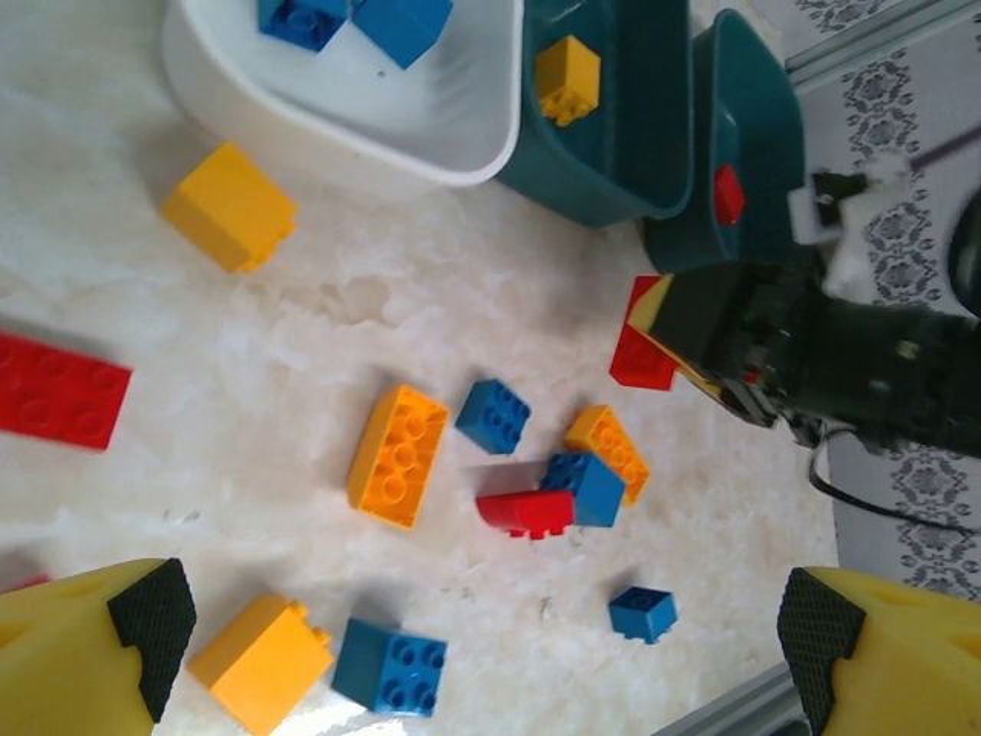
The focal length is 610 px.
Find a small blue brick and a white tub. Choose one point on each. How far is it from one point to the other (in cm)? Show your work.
Small blue brick: at (580, 474), depth ≈ 35.8 cm
White tub: at (383, 131), depth ≈ 32.9 cm
Difference across the image ≈ 22.3 cm
Depth difference = 35.8 - 32.9 = 2.9 cm
Straight-line distance = √(difference across the image² + depth difference²) = √(22.3² + 2.9²) = 22.5 cm
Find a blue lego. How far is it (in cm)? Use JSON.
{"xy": [390, 670], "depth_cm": 25.2}
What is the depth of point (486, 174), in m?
0.287
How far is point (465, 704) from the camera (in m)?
0.320
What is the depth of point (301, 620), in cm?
23.8
